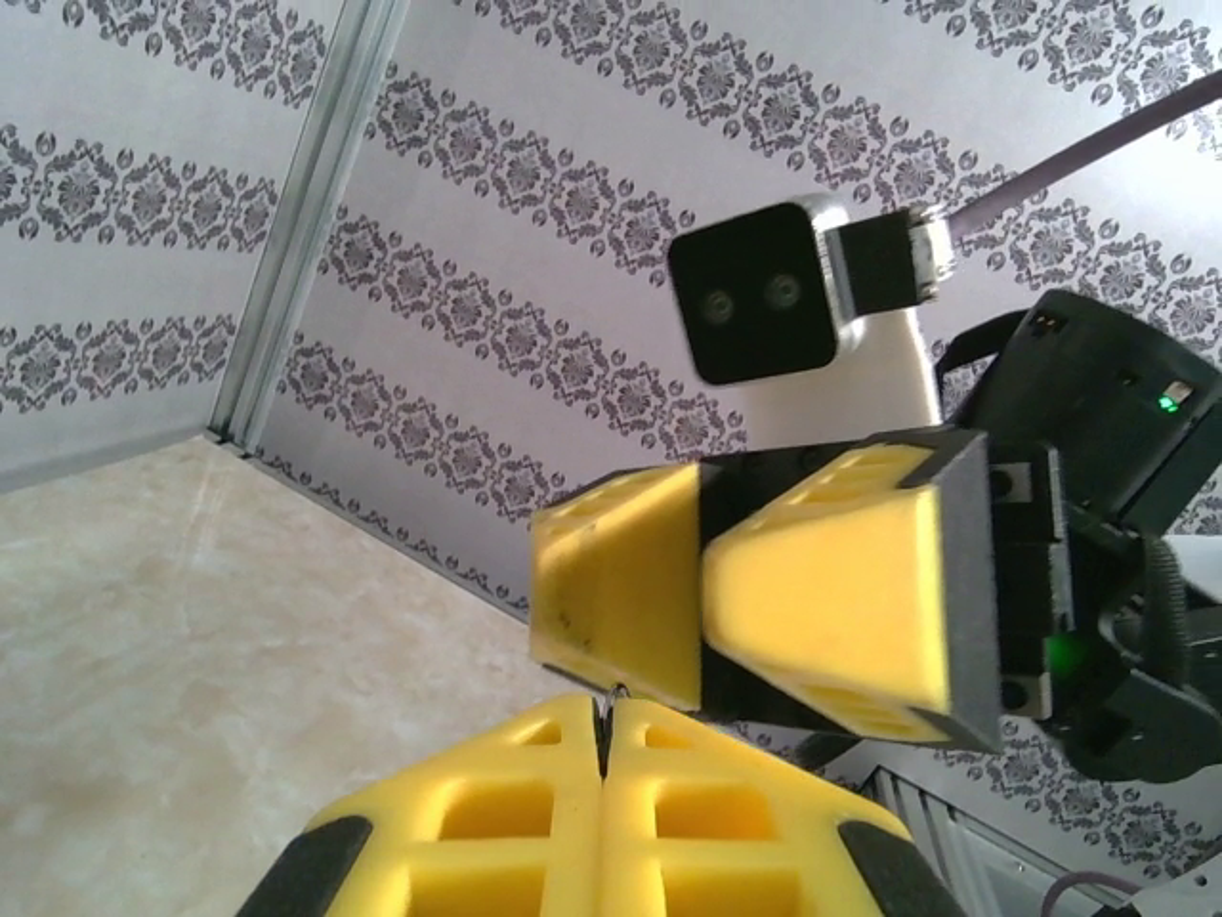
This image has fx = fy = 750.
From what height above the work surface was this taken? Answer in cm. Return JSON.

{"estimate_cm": 35.2}

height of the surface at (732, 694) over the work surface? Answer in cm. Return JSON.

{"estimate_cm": 26.2}

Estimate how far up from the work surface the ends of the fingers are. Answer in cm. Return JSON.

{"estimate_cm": 29.4}

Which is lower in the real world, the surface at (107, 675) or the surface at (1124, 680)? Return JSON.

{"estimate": "surface at (107, 675)"}

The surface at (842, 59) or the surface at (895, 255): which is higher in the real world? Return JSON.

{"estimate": "surface at (842, 59)"}

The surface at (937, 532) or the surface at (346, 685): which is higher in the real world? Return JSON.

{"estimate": "surface at (937, 532)"}

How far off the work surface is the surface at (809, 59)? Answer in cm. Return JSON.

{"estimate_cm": 51.3}

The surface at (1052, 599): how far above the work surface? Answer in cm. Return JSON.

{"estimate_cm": 32.1}

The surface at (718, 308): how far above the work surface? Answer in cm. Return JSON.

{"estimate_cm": 33.9}

